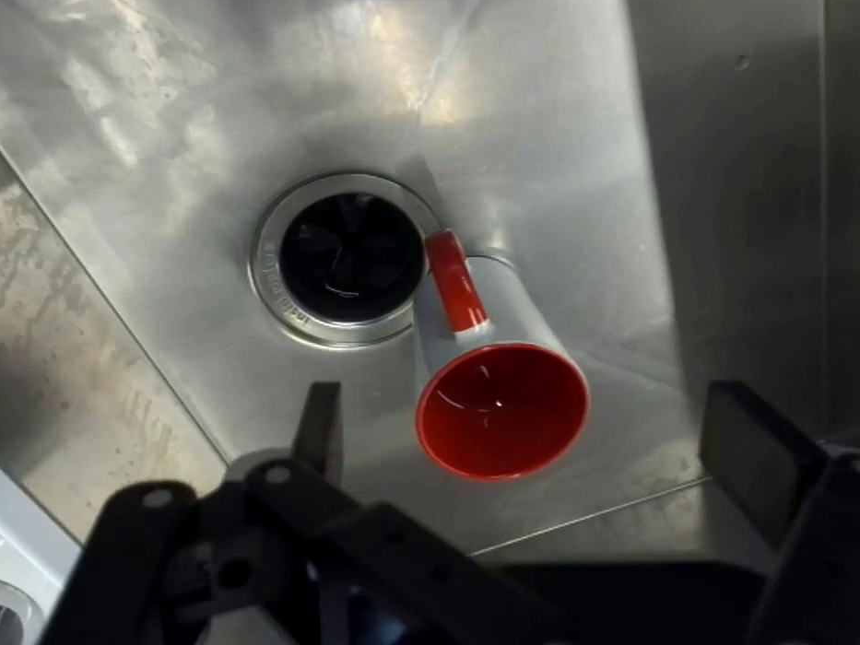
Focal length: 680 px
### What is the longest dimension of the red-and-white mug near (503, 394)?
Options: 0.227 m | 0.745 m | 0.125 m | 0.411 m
0.125 m

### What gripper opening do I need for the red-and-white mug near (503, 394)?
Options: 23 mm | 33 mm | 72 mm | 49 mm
72 mm

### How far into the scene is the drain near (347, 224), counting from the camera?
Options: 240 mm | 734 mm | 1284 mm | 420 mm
420 mm

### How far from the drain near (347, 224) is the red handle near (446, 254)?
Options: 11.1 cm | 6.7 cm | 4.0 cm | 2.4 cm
11.1 cm

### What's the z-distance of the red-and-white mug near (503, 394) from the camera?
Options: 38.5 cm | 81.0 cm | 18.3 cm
38.5 cm

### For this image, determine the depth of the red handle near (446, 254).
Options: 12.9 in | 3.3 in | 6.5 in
12.9 in

